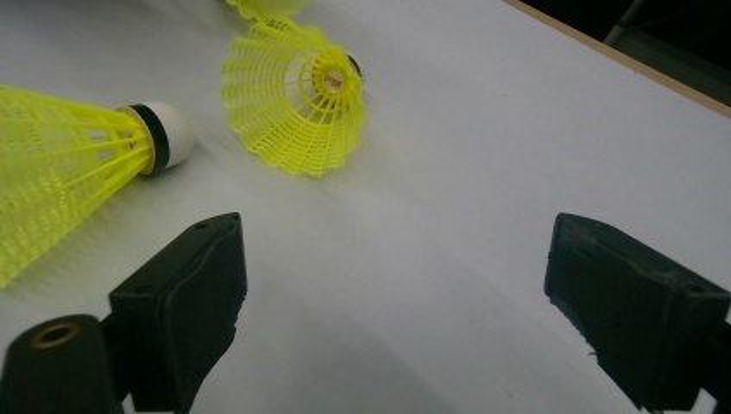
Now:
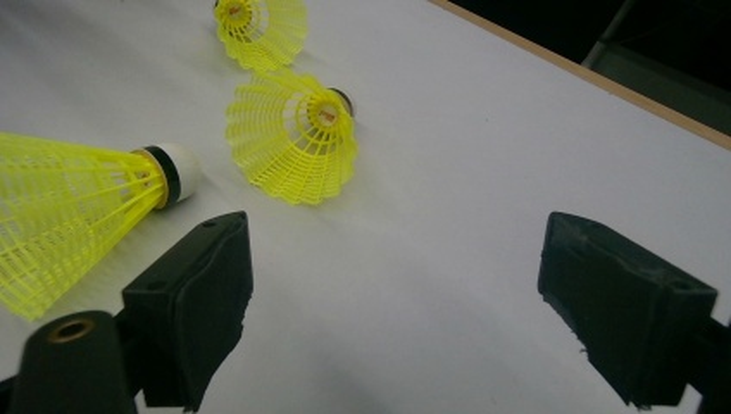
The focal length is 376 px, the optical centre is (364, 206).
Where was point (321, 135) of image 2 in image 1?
[326, 102]
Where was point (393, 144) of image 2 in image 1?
[404, 115]
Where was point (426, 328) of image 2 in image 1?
[436, 313]
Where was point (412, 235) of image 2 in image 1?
[423, 213]
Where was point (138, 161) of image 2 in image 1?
[122, 119]
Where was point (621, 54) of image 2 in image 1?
[639, 38]
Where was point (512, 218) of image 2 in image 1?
[530, 198]
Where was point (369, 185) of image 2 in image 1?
[377, 158]
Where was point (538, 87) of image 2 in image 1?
[559, 62]
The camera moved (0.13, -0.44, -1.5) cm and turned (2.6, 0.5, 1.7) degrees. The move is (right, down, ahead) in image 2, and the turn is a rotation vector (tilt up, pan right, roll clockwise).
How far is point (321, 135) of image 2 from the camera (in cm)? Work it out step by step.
Match in image 1: (326, 102)
Lens distortion: small
With the camera's turn undone = (326, 102) rotated by (-2.6, -0.5, -1.7) degrees = (320, 121)
Shift in y = 121 - 135 = -14 px
Pixels from centre = 121 - 206 = -85 px
Depth = (focal length * move down - pixels from centre * move ahead) / shift = (376 * (-0.44) - (-85) * (-1.5)) / (-14) = (-165.44 - 127.5) / (-14) = -292.94 / (-14) = 20.9 cm
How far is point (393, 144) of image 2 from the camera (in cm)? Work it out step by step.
Match in image 1: (404, 115)
Lens distortion: small
With the camera's turn undone = (404, 115) rotated by (-2.6, -0.5, -1.7) degrees = (398, 132)
Shift in y = 132 - 144 = -12 px
Pixels from centre = 132 - 206 = -74 px
Depth = (focal length * move down - pixels from centre * move ahead) / shift = (376 * (-0.44) - (-74) * (-1.5)) / (-12) = (-165.44 - 111) / (-12) = -276.44 / (-12) = 23.0 cm
